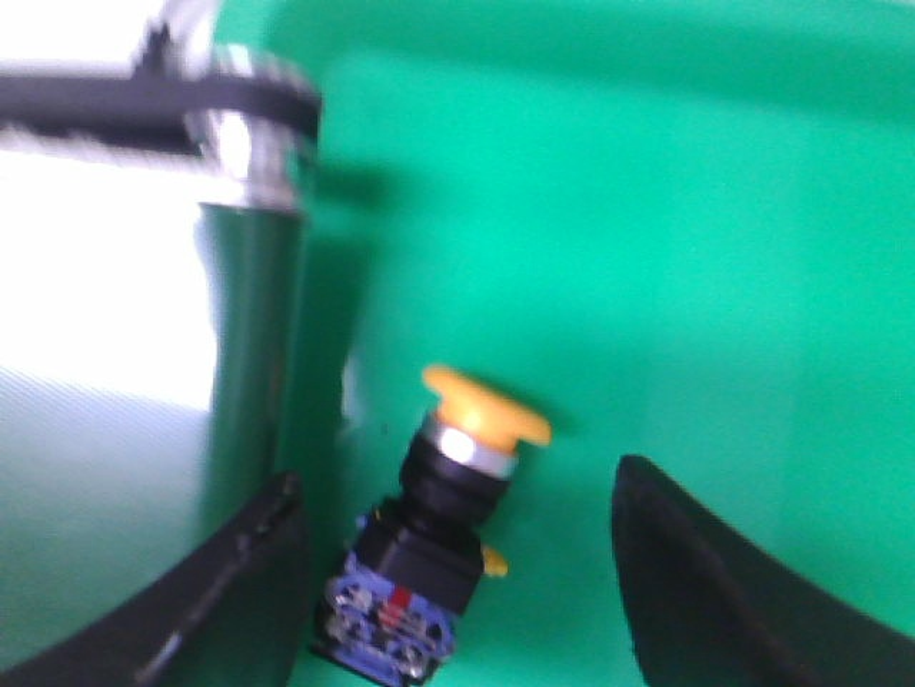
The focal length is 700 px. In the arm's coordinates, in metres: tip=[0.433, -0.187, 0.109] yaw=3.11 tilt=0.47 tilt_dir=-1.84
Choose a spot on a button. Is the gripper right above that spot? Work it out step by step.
Button: at (436, 537)
Spot straight below the gripper: (438, 475)
Error right in the image: about -0.001 m
Error up in the image: about -0.016 m
Image right, in the arm's axes = (cos(yaw), sin(yaw)) = (cos(3.11), sin(3.11)) = (-1.000, 0.032)
Image up, in the arm's axes = (-sin(yaw), cos(yaw)) = (-0.032, -1.000)
Move = error right * image right + error up * image up = -0.001 * (-1.000, 0.032) + (-0.016) * (-0.032, -1.000) = (0.002, 0.016) m
New position = tip + move = (0.433, -0.187) + (0.002, 0.016) = (0.435, -0.171) m
Distance to move = sqrt(0.002^2 + 0.016^2) = 0.016 m
Lined up (within 0.02 m)? 0.016 < 0.02, so yes
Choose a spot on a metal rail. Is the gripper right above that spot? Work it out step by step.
Metal rail: at (255, 155)
Spot straight below the gripper: (438, 475)
Error right in the image: about -0.040 m
Error up in the image: about 0.071 m
Image right, in the arm's axes = (cos(yaw), sin(yaw)) = (cos(3.11), sin(3.11)) = (-1.000, 0.032)
Image up, in the arm's axes = (-sin(yaw), cos(yaw)) = (-0.032, -1.000)
Move = error right * image right + error up * image up = -0.040 * (-1.000, 0.032) + 0.071 * (-0.032, -1.000) = (0.038, -0.072) m
New position = tip + move = (0.433, -0.187) + (0.038, -0.072) = (0.471, -0.259) m
Distance to move = sqrt(0.038^2 + (-0.072)^2) = 0.081 m
Lined up (within 0.02 m)? 0.081 >= 0.02, so no
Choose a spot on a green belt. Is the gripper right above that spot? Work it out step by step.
Green belt: at (644, 215)
Spot straight below the gripper: (438, 475)
Error right in the image: about 0.068 m
Error up in the image: about 0.075 m
Image right, in the arm's axes = (cos(yaw), sin(yaw)) = (cos(3.11), sin(3.11)) = (-1.000, 0.032)
Image up, in the arm's axes = (-sin(yaw), cos(yaw)) = (-0.032, -1.000)
Move = error right * image right + error up * image up = 0.068 * (-1.000, 0.032) + 0.075 * (-0.032, -1.000) = (-0.070, -0.073) m
New position = tip + move = (0.433, -0.187) + (-0.070, -0.073) = (0.363, -0.260) m
Distance to move = sqrt((-0.070)^2 + (-0.073)^2) = 0.101 m
Lined up (within 0.02 m)? 0.101 >= 0.02, so no
